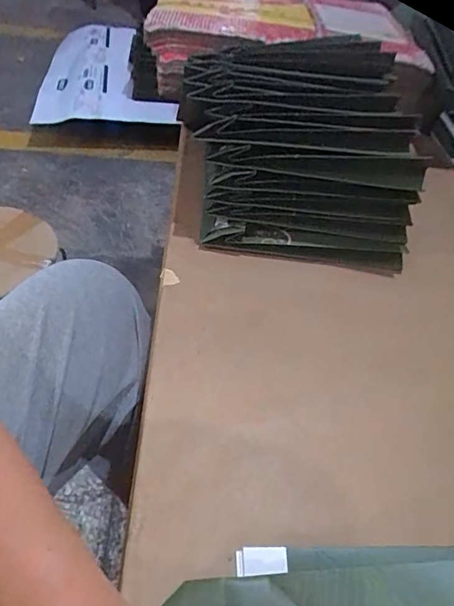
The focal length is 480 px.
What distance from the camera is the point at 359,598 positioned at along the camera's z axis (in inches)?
12.90

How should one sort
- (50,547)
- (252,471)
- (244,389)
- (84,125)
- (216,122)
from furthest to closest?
(84,125), (216,122), (244,389), (252,471), (50,547)

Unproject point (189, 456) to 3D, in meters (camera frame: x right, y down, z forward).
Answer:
(-0.032, 0.133, 0.415)

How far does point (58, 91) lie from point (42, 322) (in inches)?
71.02

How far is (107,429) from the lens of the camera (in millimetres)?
520

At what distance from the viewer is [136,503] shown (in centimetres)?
37.8

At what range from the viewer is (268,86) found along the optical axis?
608 millimetres

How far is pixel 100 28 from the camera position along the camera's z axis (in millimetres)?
2160

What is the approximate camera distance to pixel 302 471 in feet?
1.392

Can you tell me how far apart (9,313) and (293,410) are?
29.1 centimetres

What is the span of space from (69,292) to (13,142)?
5.129 feet

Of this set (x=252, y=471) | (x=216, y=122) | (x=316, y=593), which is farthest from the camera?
(x=216, y=122)

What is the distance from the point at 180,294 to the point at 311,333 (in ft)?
0.512

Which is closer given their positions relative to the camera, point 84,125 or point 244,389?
point 244,389

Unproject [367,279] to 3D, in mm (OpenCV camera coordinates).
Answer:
(175, -29, 598)

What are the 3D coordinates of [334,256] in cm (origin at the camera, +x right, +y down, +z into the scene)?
(13.6, -5.9, 61.1)

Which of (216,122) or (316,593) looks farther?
(216,122)

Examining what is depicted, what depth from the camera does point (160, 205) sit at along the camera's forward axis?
170.8 centimetres

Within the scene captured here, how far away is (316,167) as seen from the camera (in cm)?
57.7

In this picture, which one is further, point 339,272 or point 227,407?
point 339,272

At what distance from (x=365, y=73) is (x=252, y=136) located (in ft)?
0.622

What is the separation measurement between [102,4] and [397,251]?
228.6 cm

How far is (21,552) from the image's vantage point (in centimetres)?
27.5
